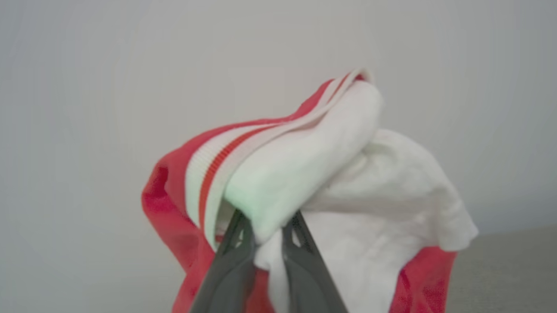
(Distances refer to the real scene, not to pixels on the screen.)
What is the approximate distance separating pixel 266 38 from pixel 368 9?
0.514ft

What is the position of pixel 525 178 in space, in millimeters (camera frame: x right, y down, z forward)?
(472, 42, 553)

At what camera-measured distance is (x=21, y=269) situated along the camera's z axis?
1.527 ft

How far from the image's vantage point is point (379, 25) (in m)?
0.441

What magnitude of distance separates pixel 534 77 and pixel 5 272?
0.903m

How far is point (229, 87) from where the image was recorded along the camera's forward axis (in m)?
0.498

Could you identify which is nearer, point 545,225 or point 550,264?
point 550,264

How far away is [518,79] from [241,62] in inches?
17.36

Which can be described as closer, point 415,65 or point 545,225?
point 415,65

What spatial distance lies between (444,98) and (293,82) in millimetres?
253

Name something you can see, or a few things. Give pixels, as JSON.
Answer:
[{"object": "garment", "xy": [308, 173]}]

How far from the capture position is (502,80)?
461mm

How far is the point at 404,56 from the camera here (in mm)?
460

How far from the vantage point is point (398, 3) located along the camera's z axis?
0.425 metres

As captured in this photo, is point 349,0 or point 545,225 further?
point 545,225

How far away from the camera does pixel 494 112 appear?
0.492 m

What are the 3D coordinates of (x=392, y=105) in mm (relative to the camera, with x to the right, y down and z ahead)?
(193, -87, 501)

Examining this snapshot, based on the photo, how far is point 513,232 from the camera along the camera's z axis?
604mm
